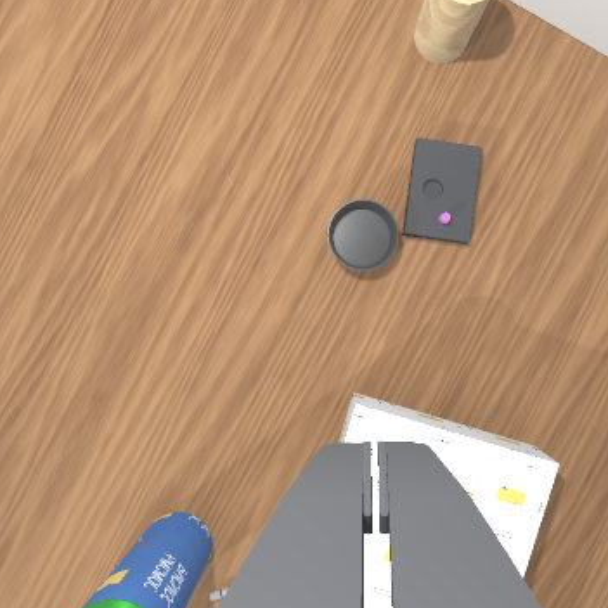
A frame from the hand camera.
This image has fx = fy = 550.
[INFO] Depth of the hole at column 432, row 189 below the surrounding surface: 0.005 m
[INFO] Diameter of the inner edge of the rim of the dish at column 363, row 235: 0.051 m
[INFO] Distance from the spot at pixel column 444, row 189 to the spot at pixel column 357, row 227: 0.072 m
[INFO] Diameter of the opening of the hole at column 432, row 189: 0.016 m
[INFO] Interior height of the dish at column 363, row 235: 0.017 m
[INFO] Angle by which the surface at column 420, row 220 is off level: 0 degrees
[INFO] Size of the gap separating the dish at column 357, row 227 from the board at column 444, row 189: 0.007 m
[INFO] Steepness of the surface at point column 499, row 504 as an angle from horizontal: 0 degrees
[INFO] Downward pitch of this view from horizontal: 87 degrees
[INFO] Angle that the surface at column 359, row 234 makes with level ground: 0 degrees
